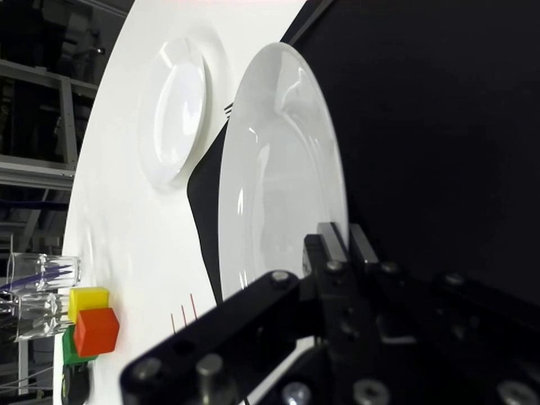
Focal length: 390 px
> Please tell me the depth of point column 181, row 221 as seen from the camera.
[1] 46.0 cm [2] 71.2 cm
1
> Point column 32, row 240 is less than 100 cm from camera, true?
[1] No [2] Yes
1
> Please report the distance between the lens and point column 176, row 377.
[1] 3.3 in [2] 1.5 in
1
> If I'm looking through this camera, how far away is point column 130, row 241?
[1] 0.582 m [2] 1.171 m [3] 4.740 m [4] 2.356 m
1
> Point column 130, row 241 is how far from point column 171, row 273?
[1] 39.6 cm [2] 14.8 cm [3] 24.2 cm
2
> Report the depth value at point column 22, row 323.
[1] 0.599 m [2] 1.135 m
1
